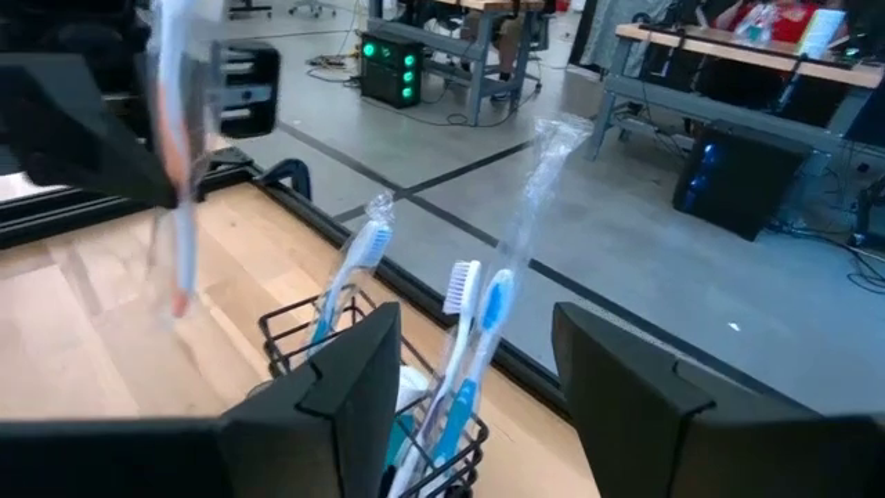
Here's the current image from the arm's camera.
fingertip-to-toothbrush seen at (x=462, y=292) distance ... 13.8 cm
